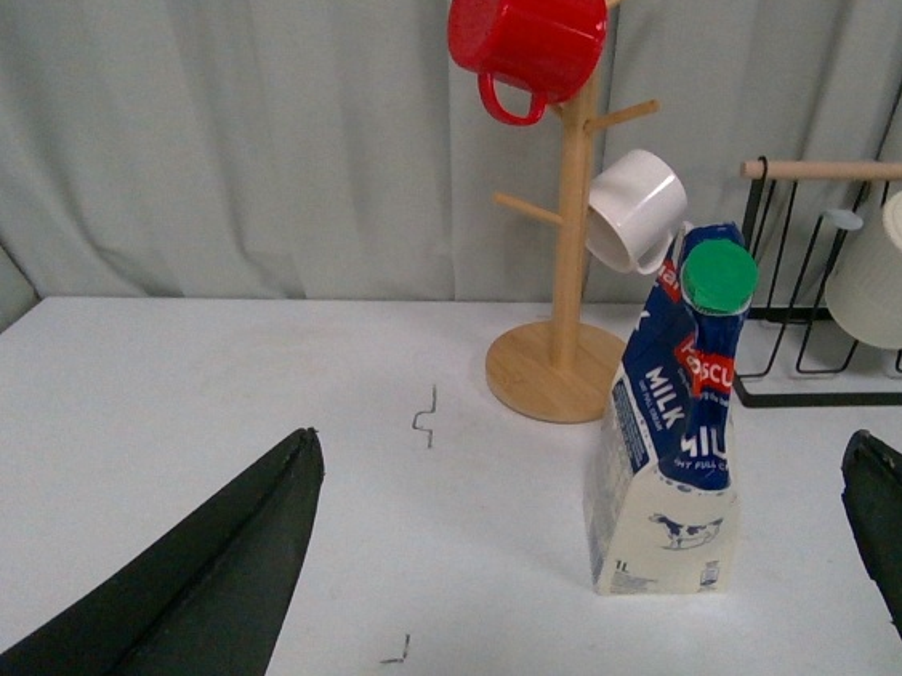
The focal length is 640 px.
Query: Swiping the green cap at x=721, y=271 toward the gripper: left or right, from the camera's view?
Result: Left.
Query: Measuring x from the photo's centre, increasing to the right, is the green cap at x=721, y=271's horizontal error positive or negative?
Result: Positive.
